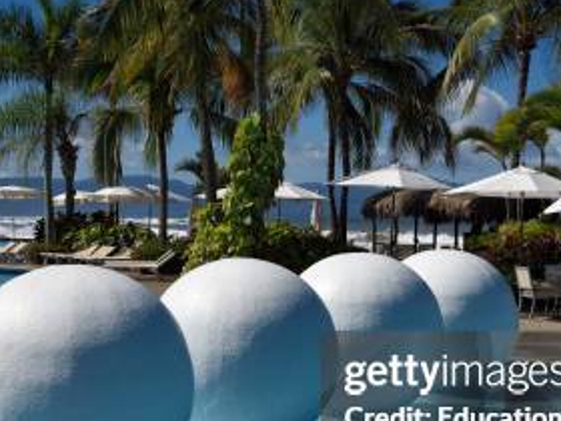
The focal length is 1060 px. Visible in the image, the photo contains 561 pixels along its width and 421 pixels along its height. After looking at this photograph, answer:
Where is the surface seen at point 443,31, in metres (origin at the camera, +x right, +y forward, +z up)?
(5.25, 34.98, 5.78)

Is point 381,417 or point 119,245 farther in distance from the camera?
point 119,245

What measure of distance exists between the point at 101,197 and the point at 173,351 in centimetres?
3770

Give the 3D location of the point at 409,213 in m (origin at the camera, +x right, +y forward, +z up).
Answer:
(4.97, 41.42, -0.13)

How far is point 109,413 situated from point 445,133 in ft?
104

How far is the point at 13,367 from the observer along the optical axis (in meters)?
6.46

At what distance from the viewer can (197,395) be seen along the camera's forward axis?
8.16m

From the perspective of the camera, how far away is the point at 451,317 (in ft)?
37.5

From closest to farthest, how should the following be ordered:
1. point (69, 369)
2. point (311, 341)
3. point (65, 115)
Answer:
point (69, 369) < point (311, 341) < point (65, 115)

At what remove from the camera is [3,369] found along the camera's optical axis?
6.49 meters

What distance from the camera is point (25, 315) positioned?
6562 millimetres

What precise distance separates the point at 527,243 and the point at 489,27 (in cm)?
897

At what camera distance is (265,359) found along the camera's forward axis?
808 centimetres

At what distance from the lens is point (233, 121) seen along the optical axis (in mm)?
38733

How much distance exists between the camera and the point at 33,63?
3685cm

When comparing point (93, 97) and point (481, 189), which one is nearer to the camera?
point (481, 189)

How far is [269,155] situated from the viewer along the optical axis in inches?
861

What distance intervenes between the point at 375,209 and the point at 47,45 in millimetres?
13185

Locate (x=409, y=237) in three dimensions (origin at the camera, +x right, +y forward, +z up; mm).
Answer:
(8928, 74303, -1900)

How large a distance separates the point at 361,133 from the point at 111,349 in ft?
99.8

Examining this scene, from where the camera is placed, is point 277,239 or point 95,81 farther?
point 95,81

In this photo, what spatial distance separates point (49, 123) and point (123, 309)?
31307 mm

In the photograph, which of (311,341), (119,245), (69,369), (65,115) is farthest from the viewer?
(65,115)
